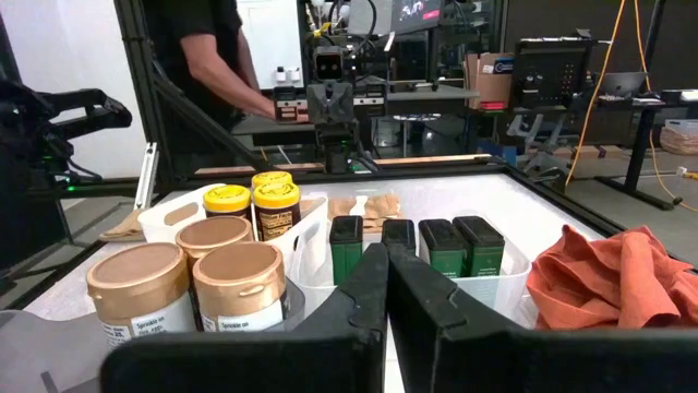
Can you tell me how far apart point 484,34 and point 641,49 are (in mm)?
1226

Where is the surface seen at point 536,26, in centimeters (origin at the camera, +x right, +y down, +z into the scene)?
(151.7, -143.7, 294.8)

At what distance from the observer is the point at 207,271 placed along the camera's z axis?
9.14 inches

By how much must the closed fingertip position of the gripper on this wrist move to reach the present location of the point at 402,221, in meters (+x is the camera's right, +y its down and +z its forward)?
(0.038, 0.004, 0.250)

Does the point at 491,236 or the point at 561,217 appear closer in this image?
the point at 491,236

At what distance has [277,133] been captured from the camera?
1125 mm

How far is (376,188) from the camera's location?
722 mm

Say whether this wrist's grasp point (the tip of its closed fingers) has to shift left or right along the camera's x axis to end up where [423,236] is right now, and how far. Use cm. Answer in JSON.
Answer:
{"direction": "right", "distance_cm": 5.4}

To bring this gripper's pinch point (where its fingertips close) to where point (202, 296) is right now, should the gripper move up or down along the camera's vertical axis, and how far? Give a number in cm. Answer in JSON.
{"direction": "down", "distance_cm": 4.3}

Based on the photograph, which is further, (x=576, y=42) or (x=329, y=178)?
(x=576, y=42)

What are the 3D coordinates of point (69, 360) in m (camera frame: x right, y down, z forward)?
(-0.253, 0.144, 0.312)

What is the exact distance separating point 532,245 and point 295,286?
1.194 feet

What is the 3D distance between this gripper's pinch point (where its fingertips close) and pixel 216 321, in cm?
15.9

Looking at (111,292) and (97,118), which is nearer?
(111,292)

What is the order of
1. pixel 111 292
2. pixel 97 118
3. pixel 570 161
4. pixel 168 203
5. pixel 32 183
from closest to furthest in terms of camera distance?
pixel 111 292
pixel 168 203
pixel 32 183
pixel 97 118
pixel 570 161

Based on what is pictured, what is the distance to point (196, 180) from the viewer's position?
2.576 ft

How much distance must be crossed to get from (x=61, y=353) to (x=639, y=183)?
3972mm

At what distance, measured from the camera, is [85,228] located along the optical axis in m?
2.730

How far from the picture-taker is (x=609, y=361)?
0.118 ft

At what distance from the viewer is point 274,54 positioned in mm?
3269

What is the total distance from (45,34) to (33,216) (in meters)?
1.310

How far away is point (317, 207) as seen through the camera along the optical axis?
40.9cm

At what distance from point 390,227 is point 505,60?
2.408 m

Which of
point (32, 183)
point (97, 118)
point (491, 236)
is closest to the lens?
point (491, 236)

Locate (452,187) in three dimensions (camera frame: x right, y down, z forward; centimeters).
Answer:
(19.6, -2.3, 71.5)

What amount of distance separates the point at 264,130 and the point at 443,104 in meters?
0.573

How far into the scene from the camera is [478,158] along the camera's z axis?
85.8cm
